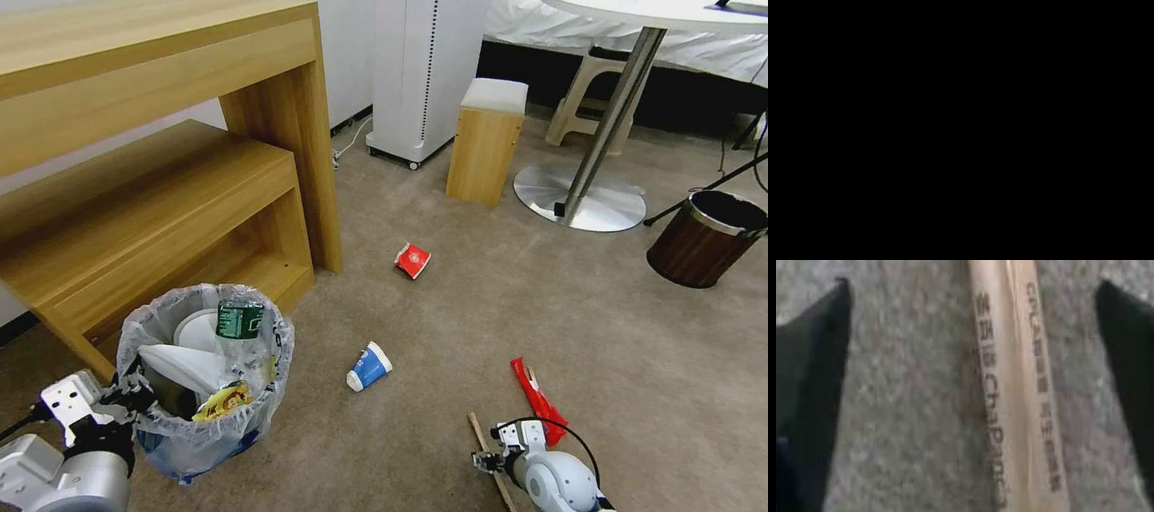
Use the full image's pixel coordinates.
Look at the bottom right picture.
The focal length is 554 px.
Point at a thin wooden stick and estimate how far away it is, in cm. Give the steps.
Location: (1003, 376)
Edges: (974, 306), (1038, 298)
Size in pixels = √((1038 − 974)² + (306 − 298)²) = 64 px
True size ≈ 1.8 cm
Distance = focal length × true size ÷ size in pixels = 554 × 1.8 ÷ 64 = 15.6 cm
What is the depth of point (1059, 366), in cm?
16.8
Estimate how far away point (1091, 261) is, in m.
0.168
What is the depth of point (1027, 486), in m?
0.148
